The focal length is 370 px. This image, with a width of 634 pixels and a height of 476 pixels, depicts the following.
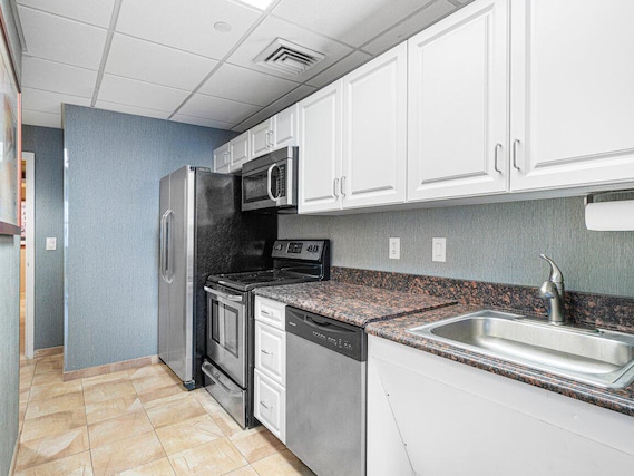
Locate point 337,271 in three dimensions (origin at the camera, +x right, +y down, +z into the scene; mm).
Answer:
(143, 238, 2653)

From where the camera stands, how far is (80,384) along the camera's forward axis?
3.06 metres

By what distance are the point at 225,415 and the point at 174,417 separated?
0.33 metres

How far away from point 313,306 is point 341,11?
141 cm

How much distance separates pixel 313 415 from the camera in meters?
1.73

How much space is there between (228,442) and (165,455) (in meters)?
0.33

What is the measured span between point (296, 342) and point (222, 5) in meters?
1.64

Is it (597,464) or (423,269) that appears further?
(423,269)

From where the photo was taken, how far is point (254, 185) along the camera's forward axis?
109 inches

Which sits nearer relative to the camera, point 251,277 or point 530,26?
point 530,26

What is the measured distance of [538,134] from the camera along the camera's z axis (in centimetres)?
120

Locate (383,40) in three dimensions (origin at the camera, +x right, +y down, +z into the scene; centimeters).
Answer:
(37, -110, 207)

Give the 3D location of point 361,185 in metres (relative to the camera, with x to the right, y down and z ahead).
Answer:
(0.23, -0.27, 1.90)

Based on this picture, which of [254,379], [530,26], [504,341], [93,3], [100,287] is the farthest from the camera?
[100,287]

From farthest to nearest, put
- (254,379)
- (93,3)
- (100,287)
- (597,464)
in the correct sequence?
1. (100,287)
2. (254,379)
3. (93,3)
4. (597,464)

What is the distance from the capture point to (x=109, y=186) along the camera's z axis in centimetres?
332

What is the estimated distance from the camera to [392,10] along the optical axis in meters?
1.79

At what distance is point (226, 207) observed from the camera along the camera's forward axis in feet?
9.79

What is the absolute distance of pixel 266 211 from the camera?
9.54ft

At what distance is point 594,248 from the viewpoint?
1.41 metres

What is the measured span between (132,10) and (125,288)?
2333 millimetres

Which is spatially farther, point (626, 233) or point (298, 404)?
point (298, 404)

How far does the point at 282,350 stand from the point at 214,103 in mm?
2098
